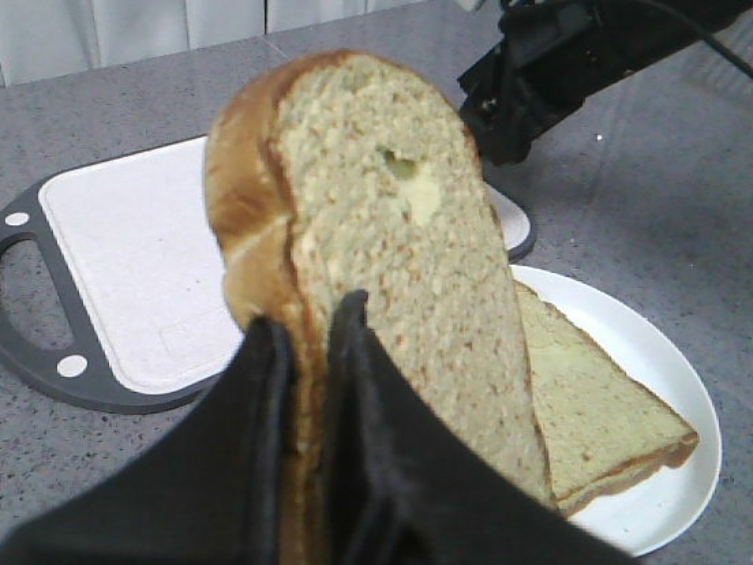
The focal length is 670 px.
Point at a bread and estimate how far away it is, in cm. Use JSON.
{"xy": [611, 433], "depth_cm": 31.7}
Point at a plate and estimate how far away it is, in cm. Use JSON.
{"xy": [639, 519], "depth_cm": 30.4}
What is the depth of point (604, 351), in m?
0.35
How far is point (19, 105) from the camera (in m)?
0.61
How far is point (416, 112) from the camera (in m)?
0.17
